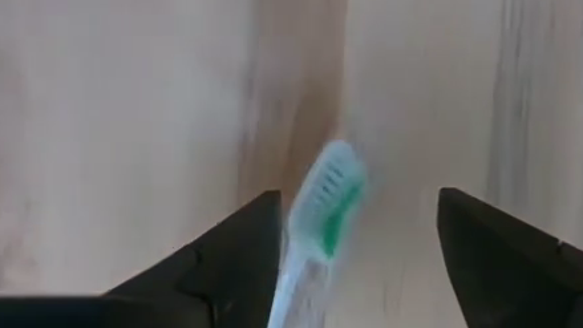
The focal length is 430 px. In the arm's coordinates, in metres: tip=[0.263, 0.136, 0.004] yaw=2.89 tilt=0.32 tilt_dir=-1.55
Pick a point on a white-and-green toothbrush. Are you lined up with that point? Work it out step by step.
White-and-green toothbrush: at (326, 199)
Where the gripper would land: (365, 193)
Offset right in the picture ~ -0.012 m
Offset up in the picture ~ -0.002 m
Picture right, in the arm's axes = (cos(yaw), sin(yaw)) = (cos(2.89), sin(2.89)) = (-0.969, 0.249)
Picture up, in the arm's axes = (-sin(yaw), cos(yaw)) = (-0.249, -0.969)
Move = offset right * picture right + offset up * picture up = -0.012 * (-0.969, 0.249) + (-0.002) * (-0.249, -0.969) = (0.012, -0.001) m
New position = tip + move = (0.263, 0.136) + (0.012, -0.001) = (0.275, 0.135) m
Length of the move = sqrt(0.012**2 + (-0.001)**2) = 0.012 m
Lined up (within 0.02 m)? 0.012 < 0.02, so yes
